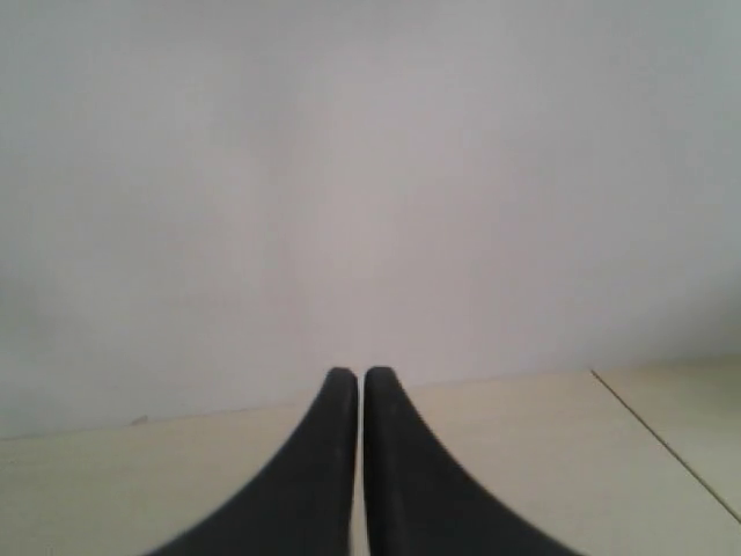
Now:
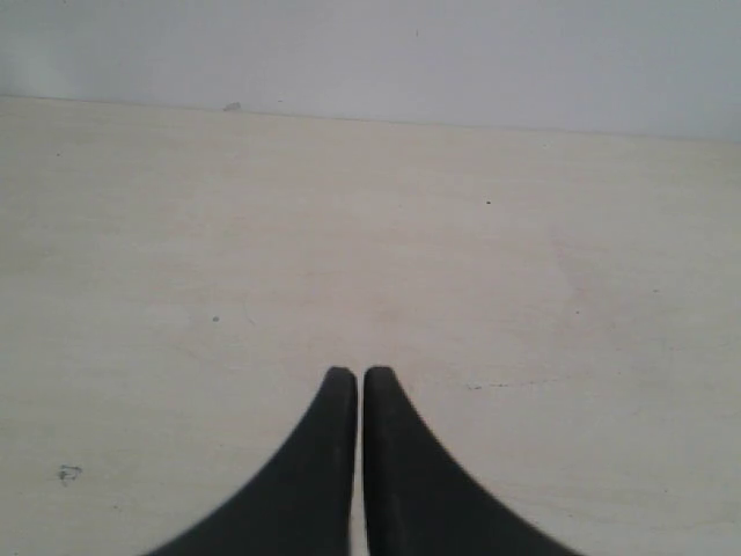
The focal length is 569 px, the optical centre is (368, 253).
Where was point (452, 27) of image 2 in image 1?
[319, 330]
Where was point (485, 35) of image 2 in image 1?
[347, 331]
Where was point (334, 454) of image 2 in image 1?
on the gripper
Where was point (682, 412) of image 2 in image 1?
out of view
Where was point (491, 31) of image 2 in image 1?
[351, 328]
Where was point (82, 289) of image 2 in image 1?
out of view
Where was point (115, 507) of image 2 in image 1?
out of view
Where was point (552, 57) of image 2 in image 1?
[405, 338]
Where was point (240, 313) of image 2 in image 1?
out of view
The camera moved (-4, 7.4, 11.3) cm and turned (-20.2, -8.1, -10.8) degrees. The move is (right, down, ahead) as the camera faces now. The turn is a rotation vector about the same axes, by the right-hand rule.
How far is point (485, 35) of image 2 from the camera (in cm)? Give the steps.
Same point in image 1: (347, 331)
Lens distortion: small
Corrected for the turn = (347, 331) rotated by (20.2, 8.1, 10.8) degrees = (433, 131)
Shift in y = 131 − 35 = 96 px
Pixels from centre = 131 − 253 = -122 px
Depth = (focal length × move down − pixels from centre × move ahead) / shift = (569 × 7.4 − (-122) × 11.3) / 96 = (4210.6 − (-1378.6)) / 96 = 5589.2 / 96 = 58.2 cm
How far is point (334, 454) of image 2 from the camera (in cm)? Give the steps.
Same point in image 1: it moves with the camera, so can't triangulate
Depth ≈ 8.2 cm
